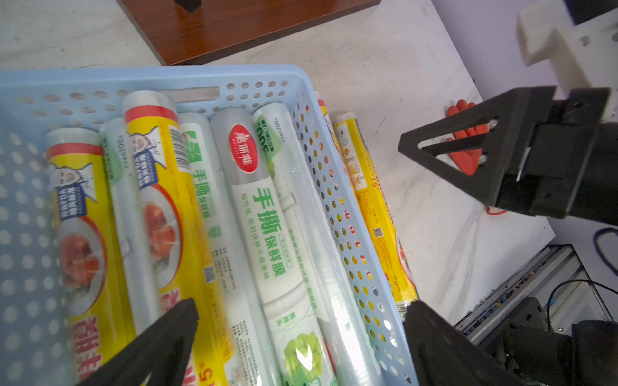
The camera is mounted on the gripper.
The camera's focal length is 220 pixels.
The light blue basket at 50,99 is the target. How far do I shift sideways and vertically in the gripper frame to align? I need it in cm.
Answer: left: 19.3, up: 7.1
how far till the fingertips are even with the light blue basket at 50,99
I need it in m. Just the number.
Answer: 0.113
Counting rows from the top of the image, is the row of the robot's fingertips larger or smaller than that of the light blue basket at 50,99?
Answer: larger
